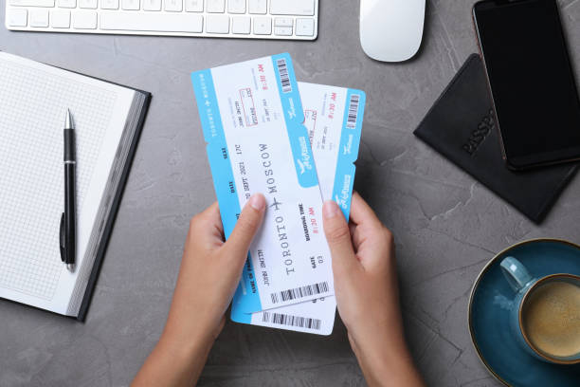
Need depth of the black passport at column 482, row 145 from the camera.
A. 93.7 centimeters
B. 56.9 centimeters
B

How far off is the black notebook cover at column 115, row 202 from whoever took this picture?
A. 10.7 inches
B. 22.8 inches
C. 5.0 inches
B

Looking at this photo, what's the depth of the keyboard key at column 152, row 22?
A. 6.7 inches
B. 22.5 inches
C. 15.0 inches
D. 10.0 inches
B

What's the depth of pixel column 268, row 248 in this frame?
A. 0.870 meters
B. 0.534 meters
B

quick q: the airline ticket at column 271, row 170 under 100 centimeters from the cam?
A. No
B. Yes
B

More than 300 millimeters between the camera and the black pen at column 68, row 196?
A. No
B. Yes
B

